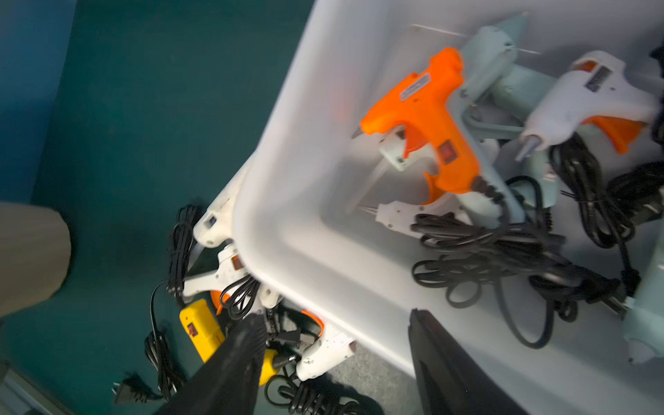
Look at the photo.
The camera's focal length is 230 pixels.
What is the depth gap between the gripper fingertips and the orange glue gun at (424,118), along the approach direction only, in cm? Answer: Approximately 13.2 cm.
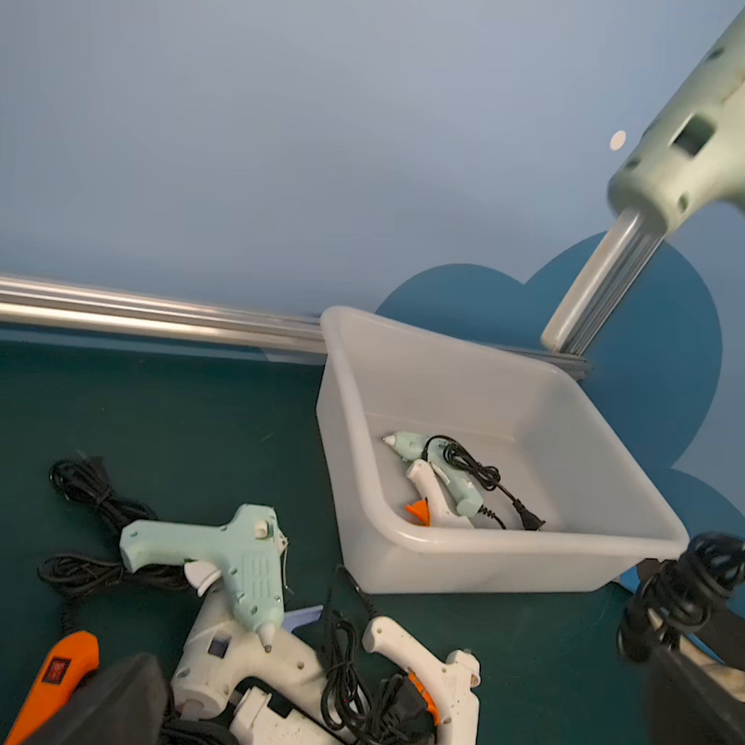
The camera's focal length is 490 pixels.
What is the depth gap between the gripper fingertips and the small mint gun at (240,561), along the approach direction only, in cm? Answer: Approximately 18.8 cm.
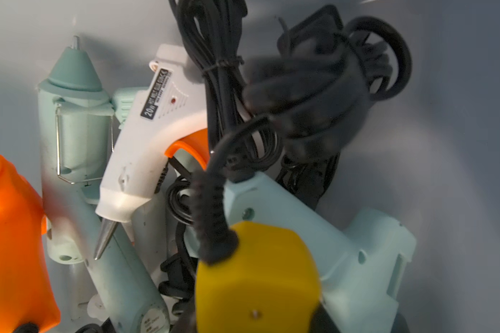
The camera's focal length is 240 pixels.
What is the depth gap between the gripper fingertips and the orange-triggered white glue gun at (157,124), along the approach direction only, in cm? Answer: Approximately 6.0 cm.
